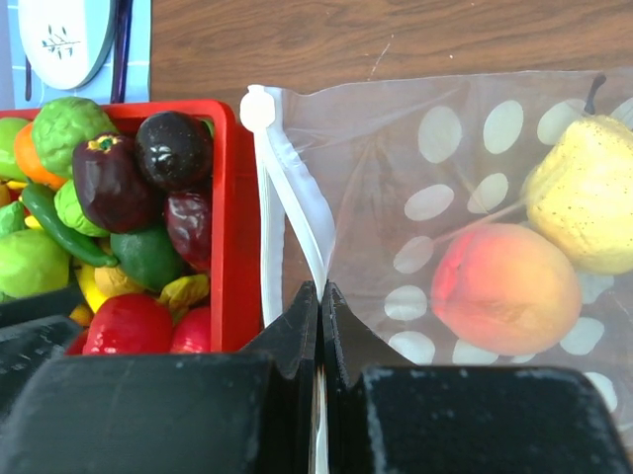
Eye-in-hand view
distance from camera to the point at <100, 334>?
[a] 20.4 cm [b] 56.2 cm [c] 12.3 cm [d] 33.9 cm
d
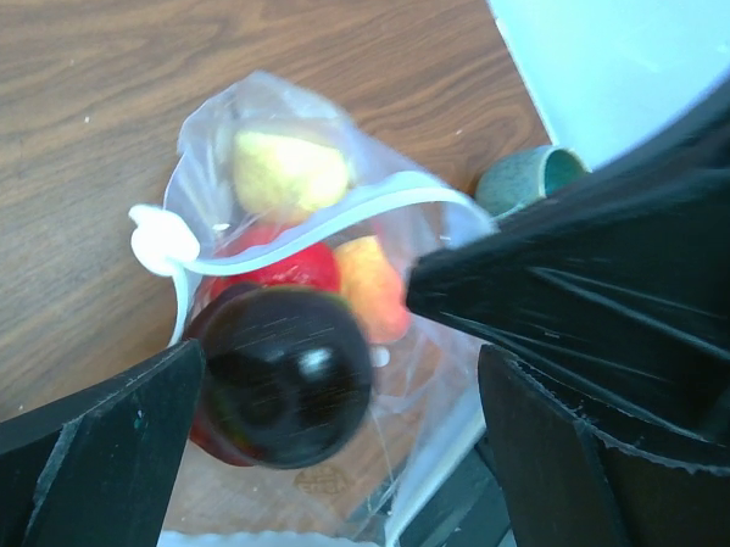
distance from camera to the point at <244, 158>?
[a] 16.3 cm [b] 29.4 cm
b
